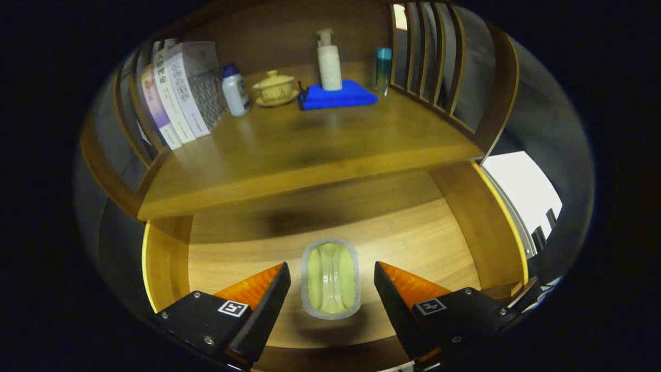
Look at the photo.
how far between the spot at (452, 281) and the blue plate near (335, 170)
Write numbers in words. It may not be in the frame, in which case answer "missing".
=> missing
